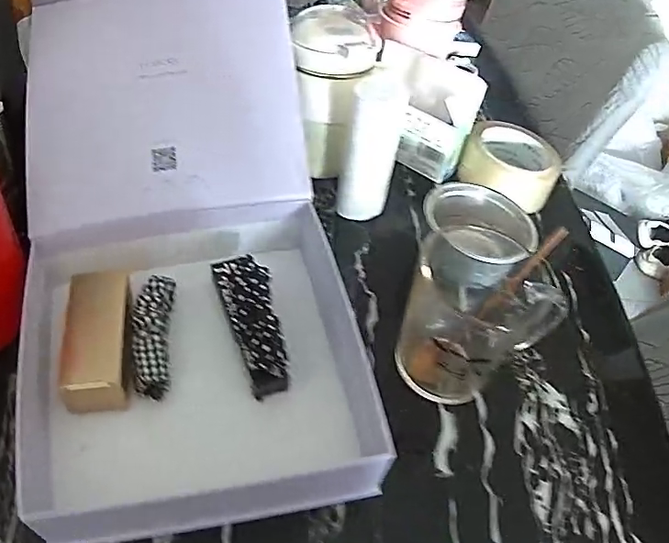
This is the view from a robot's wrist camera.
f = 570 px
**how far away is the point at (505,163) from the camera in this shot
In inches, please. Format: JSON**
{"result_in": 21.1}

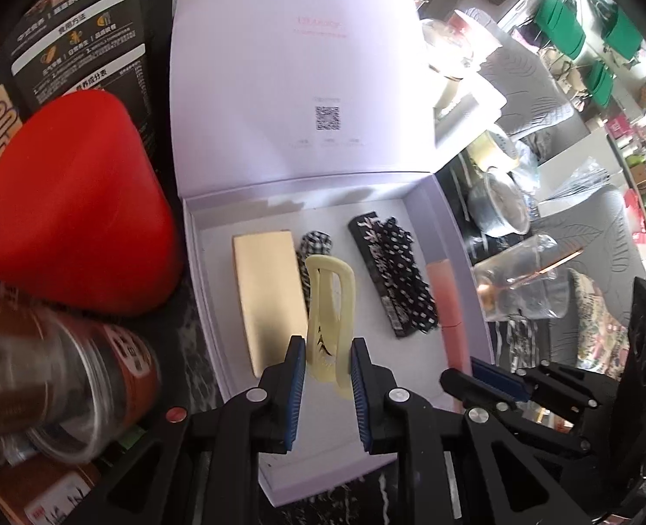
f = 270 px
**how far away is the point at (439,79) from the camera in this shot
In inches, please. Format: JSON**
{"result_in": 8.2}

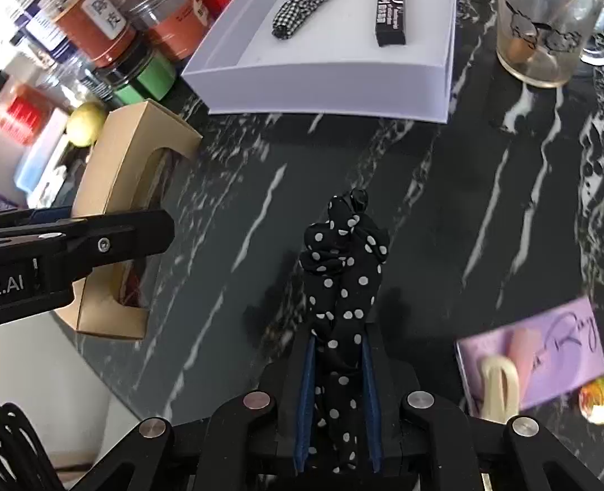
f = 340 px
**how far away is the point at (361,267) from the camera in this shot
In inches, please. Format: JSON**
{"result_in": 4.5}

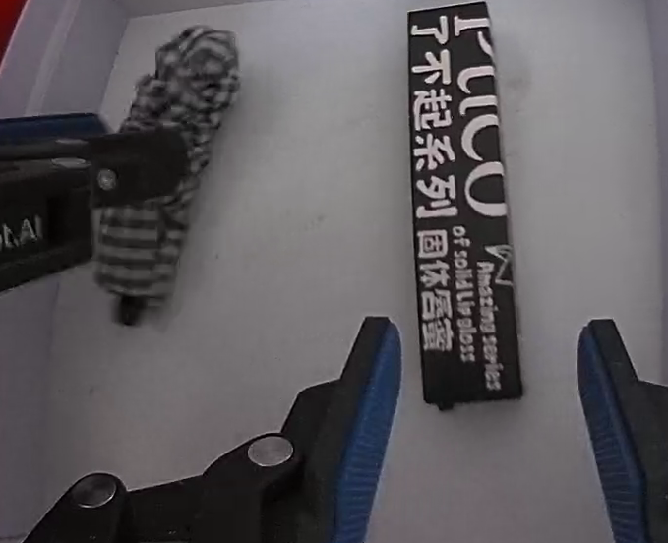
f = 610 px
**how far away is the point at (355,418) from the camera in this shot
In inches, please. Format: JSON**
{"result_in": 3.5}

